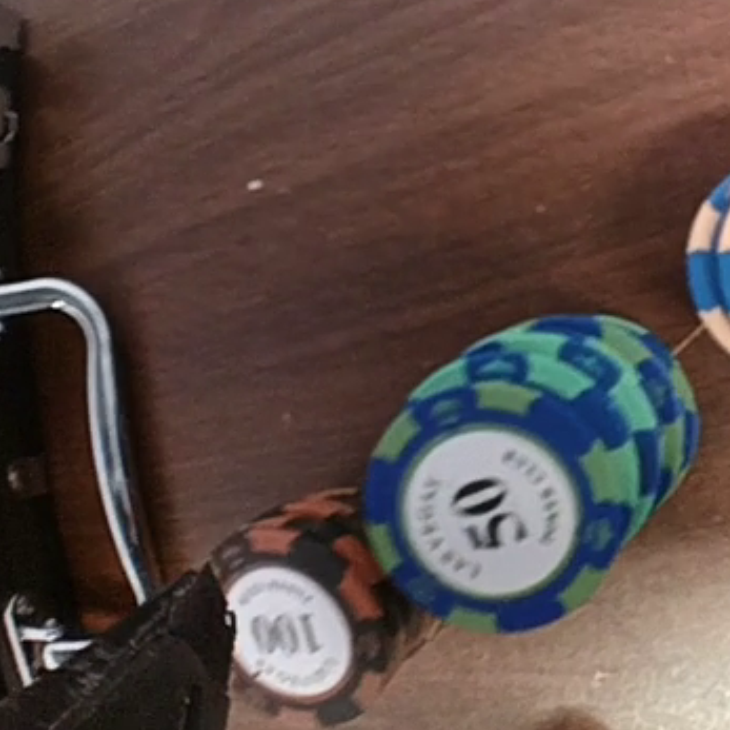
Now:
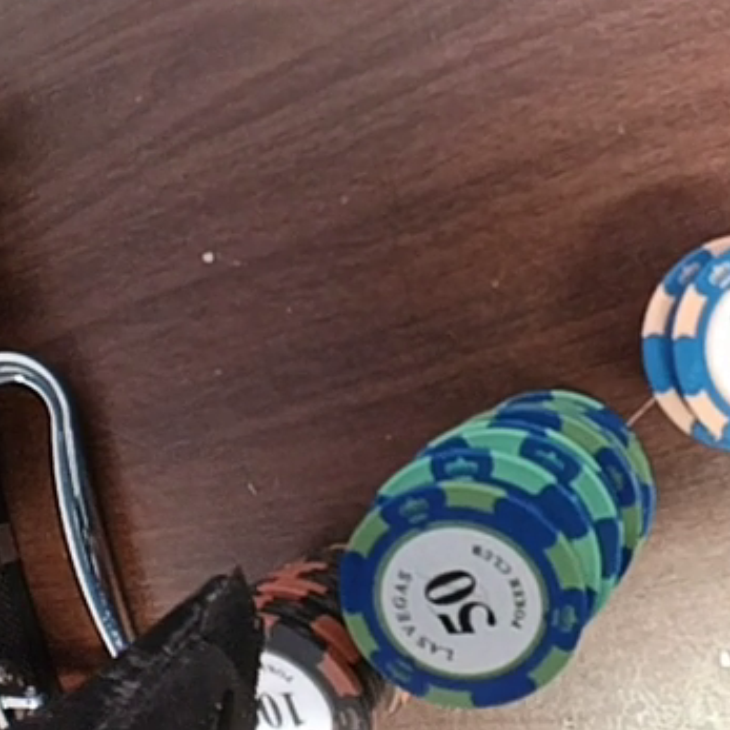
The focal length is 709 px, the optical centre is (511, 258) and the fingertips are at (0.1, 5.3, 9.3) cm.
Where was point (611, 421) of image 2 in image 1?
[655, 345]
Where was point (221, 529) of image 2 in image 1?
[253, 459]
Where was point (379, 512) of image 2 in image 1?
[410, 414]
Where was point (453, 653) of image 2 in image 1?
[479, 569]
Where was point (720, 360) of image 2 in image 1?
out of view
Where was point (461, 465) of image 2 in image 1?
[497, 367]
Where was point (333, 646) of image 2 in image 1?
[355, 566]
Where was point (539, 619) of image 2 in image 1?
[571, 534]
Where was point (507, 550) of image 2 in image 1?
[541, 455]
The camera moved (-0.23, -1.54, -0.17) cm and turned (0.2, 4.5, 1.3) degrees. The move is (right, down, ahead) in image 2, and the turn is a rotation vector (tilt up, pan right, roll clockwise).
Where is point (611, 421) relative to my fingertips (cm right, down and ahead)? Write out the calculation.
Same point in image 1: (655, 345)
Lens distortion: small
Corrected for the turn = (655, 345) rotated by (-0.2, -4.5, -1.3) degrees = (600, 344)
Shift in y = 344 − 421 = -77 px
Pixels from centre = 344 − 258 = 86 px
Depth = (focal length × move down − pixels from centre × move ahead) / shift = (709 × (-1.54) − 86 × (-0.17)) / (-77) = (-1091.86 − (-14.62)) / (-77) = -1077.24 / (-77) = 14.0 cm
Right of the camera = (x − centre x) × depth / focal length = (611 − 511) × 14.0 / 709 = 2.0 cm
Down from the camera = (y − centre y) × depth / focal length = (421 − 258) × 14.0 / 709 = 3.2 cm
Offset = (right, down, depth) − fingertips = (2.0, 3.2, 14.0) − (0.1, 5.3, 9.3) = (1.9, -2.1, 4.7) cm
Would the fingertips close on that exact spot? no
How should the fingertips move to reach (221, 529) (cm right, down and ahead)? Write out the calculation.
Same point in image 1: (253, 459)
Lens distortion: too large to triangulate
Depth by eye ≈ 15.4 cm
Right of the camera ≈ -7.0 cm
Down from the camera ≈ 6.6 cm
Offset = (right, down, depth) − fingertips = (-7.0, 6.6, 15.4) − (0.1, 5.3, 9.3) = (-7.1, 1.3, 6.1) cm
Would the fingertips close on that exact spot? no
